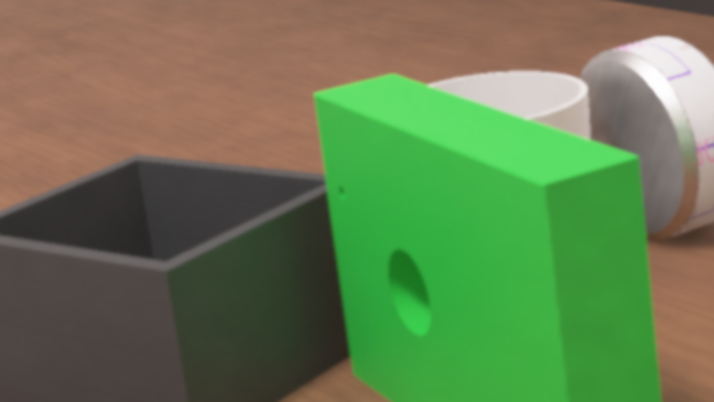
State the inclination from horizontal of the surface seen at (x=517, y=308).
90 degrees
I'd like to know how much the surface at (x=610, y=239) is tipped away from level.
90 degrees
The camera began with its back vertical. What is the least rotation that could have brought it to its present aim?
18 degrees
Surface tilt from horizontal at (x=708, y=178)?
79 degrees
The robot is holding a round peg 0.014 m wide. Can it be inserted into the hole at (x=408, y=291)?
yes
